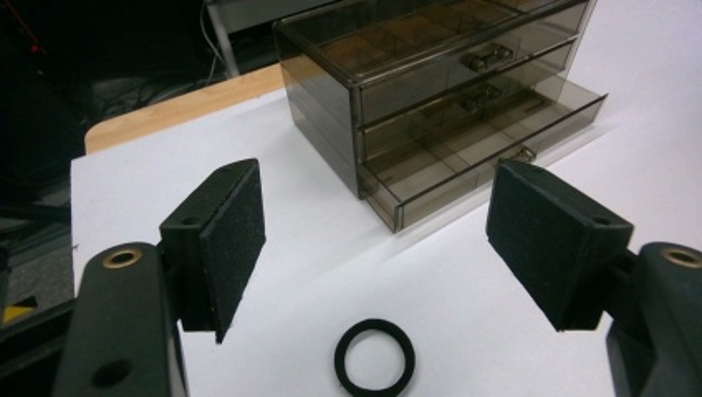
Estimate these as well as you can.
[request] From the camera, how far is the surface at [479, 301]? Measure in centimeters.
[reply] That's 23.0 centimetres.
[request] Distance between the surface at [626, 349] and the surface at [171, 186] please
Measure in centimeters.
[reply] Straight line: 34.2 centimetres.
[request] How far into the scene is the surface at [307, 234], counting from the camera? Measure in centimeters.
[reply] That's 27.8 centimetres.
